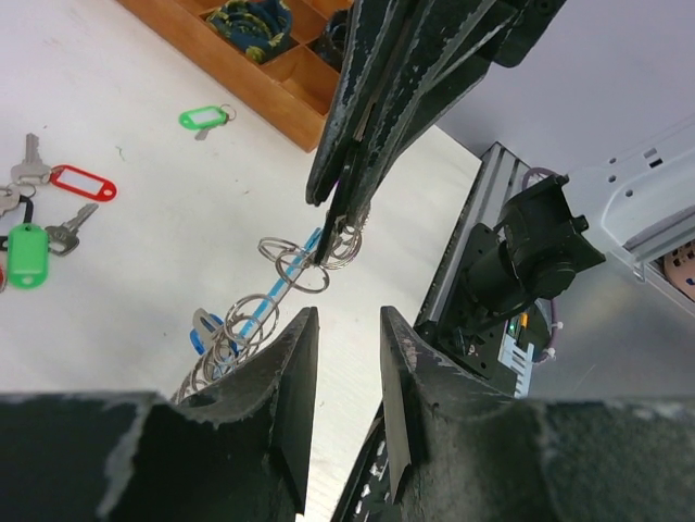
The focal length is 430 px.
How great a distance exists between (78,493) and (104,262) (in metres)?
0.332

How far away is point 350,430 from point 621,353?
406 millimetres

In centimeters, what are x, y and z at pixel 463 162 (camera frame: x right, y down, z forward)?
(15.8, -14.1, 61.2)

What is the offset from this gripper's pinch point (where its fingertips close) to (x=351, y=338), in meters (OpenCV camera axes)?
(0.000, 0.050, 0.228)

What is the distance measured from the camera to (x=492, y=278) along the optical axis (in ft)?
1.394

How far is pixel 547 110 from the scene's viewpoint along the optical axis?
2.031 ft

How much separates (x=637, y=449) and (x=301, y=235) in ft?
1.275

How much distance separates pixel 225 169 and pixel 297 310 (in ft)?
0.519

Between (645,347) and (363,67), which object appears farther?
(645,347)

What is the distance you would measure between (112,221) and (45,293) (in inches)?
2.90

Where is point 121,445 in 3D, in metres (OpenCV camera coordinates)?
(-0.017, 0.014, 0.031)

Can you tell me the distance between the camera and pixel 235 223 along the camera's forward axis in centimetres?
38.4

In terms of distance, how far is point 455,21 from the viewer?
93 mm

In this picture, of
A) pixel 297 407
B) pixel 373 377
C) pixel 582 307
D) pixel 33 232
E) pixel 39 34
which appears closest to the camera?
pixel 297 407

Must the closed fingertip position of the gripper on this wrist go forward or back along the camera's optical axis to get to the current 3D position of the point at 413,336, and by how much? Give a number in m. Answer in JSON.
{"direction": "back", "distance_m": 0.036}

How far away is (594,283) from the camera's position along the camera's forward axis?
23.59 inches

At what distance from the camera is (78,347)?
28.0cm

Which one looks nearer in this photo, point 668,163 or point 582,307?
point 668,163

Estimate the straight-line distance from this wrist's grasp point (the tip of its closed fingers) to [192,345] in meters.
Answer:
0.207

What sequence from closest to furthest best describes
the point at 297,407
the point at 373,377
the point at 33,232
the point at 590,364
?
1. the point at 297,407
2. the point at 33,232
3. the point at 373,377
4. the point at 590,364

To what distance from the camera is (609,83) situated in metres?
0.566

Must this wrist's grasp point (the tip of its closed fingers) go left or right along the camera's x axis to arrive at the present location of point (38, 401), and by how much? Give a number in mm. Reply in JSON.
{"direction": "left", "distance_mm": 24}

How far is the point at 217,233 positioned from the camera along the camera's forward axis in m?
0.372

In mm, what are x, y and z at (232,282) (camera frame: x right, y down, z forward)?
(-101, 18, 354)

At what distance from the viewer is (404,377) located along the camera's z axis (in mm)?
86

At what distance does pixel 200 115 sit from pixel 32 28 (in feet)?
0.541
